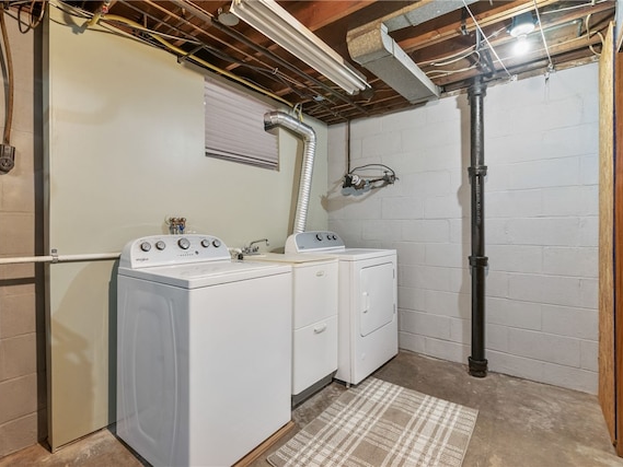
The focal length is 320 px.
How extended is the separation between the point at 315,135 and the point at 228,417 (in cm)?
263

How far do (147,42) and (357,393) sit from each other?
277 centimetres

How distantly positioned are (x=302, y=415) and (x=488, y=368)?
1666mm

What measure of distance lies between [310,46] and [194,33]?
0.78 metres

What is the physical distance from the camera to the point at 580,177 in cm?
237

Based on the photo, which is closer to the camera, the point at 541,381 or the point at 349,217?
the point at 541,381

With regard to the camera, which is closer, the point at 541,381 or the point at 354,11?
the point at 354,11

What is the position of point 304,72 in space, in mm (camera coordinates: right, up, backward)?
(-57, 1249, -2467)

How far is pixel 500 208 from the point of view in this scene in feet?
8.73

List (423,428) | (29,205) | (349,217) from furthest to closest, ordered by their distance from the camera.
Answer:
(349,217)
(423,428)
(29,205)

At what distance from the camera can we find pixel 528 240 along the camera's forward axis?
2.56 m

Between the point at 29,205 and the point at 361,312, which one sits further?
the point at 361,312

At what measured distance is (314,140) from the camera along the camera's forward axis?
311 centimetres

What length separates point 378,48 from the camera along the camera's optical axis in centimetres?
192

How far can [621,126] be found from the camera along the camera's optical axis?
1775 mm

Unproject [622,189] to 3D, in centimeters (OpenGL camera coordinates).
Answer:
(162, 23, -175)

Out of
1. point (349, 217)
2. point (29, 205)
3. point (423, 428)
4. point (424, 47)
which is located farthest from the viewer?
point (349, 217)

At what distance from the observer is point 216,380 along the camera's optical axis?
1444 millimetres

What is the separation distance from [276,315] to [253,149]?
62.8 inches

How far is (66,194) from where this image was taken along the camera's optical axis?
1.65 metres

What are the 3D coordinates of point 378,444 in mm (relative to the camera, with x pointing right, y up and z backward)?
(365, -1171, -1785)

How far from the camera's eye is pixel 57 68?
162 centimetres

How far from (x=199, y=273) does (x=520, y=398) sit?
7.69 feet
